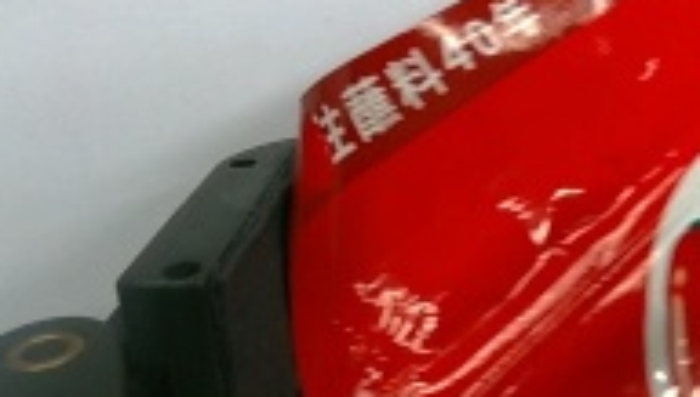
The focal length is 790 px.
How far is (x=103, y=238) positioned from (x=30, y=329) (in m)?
0.035

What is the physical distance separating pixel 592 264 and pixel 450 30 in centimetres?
3.9

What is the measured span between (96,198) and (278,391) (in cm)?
4.5

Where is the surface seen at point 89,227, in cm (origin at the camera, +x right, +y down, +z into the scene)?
(-3.4, 0.4, 11.2)

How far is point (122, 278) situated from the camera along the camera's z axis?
7.4cm

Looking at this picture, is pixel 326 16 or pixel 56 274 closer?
pixel 56 274

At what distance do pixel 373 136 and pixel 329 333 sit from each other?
1.06 inches

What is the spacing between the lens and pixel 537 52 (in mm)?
118

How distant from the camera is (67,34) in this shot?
126 millimetres

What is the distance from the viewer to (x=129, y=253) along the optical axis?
0.111 m

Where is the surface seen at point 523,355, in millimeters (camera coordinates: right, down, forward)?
(23, 21, 102)

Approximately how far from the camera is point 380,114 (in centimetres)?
10.7

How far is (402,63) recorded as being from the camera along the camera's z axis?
0.111 m

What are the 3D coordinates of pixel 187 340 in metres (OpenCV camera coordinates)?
(-0.014, 0.013, 0.073)

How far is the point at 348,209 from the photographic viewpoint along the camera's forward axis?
0.102m

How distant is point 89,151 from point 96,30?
2.0cm

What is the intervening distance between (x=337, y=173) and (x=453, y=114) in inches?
0.85

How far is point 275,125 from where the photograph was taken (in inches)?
4.81

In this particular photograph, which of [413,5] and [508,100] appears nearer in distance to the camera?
[508,100]

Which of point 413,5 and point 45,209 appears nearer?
point 45,209

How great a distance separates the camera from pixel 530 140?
0.113 meters
